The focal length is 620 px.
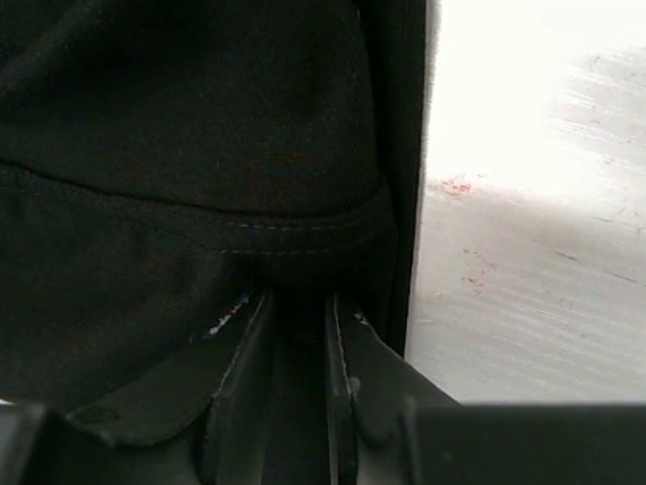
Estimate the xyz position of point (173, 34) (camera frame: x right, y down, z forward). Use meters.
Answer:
(-0.032, -0.045, 0.133)

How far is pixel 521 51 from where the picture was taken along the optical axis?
0.345 feet

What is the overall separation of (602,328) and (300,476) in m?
0.10

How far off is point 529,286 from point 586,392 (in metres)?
0.03

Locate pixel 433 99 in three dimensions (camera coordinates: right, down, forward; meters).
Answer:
(0.021, -0.027, 0.117)

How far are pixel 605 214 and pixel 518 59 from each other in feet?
0.10

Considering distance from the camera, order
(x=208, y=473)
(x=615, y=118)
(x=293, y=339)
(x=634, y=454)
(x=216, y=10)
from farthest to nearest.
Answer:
(x=293, y=339) → (x=216, y=10) → (x=615, y=118) → (x=208, y=473) → (x=634, y=454)

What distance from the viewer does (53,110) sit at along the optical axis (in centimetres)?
16.0

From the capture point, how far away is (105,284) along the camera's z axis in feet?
0.59

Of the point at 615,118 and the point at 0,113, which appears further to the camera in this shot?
the point at 0,113

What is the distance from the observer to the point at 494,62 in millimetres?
108

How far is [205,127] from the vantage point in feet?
0.46

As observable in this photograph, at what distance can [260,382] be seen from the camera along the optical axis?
0.14 meters

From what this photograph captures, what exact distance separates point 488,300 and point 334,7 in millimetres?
66

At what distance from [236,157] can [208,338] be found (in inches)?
1.72

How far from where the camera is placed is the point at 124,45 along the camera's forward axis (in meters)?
0.14

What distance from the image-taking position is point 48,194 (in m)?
0.18

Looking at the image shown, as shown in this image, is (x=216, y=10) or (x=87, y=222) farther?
(x=87, y=222)

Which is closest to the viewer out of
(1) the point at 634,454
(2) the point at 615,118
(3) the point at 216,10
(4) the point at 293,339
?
(1) the point at 634,454

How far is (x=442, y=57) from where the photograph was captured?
0.368 ft

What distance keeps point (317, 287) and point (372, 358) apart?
0.146 ft

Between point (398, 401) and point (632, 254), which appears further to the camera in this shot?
point (632, 254)

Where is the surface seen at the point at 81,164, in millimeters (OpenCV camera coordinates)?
(-64, -21, 165)
